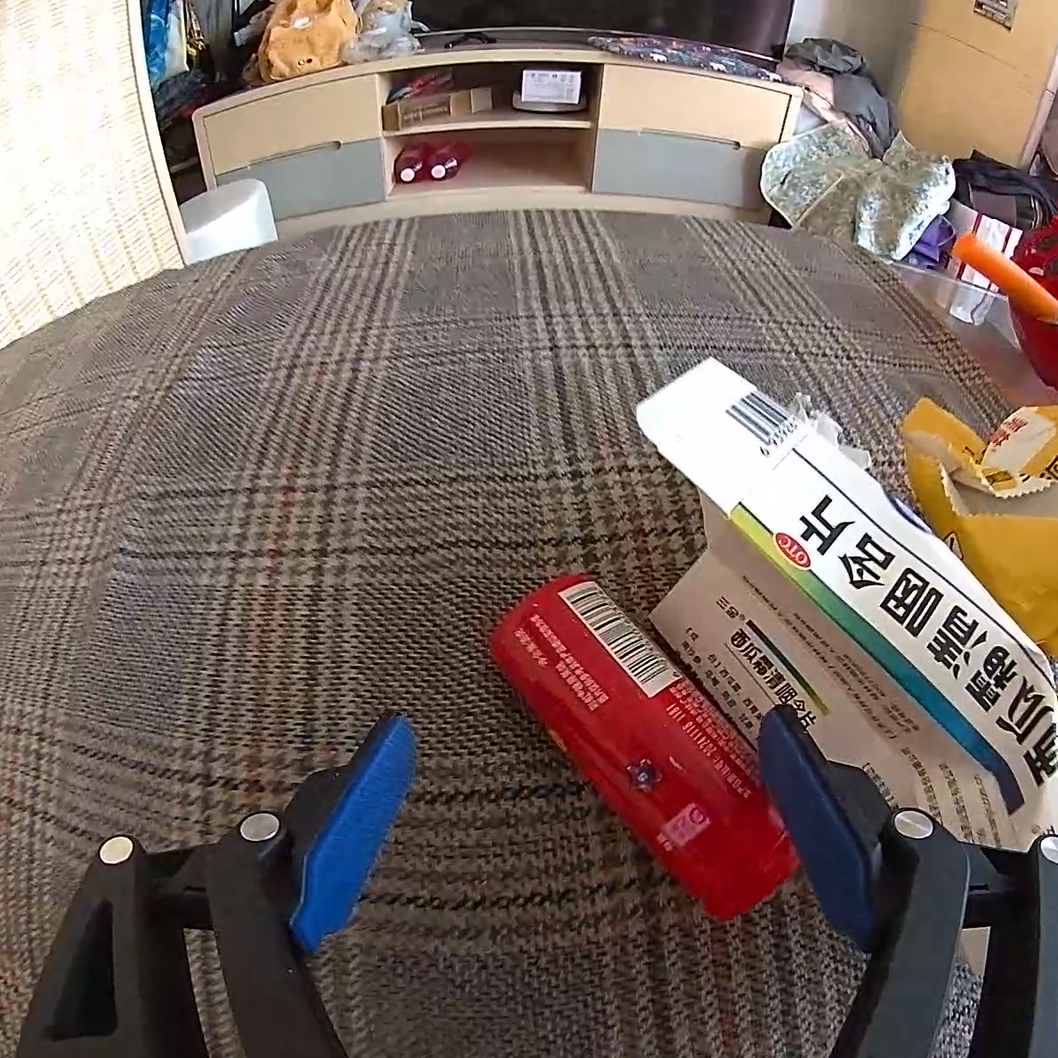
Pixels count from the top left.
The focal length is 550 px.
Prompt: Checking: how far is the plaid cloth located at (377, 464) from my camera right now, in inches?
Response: 7.3in

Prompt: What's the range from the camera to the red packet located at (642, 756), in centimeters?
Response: 11.5cm

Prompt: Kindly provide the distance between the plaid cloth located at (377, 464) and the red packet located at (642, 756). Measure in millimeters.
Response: 137mm

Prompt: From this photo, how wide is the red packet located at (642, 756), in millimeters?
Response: 33mm

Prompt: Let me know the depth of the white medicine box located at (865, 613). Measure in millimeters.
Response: 106mm

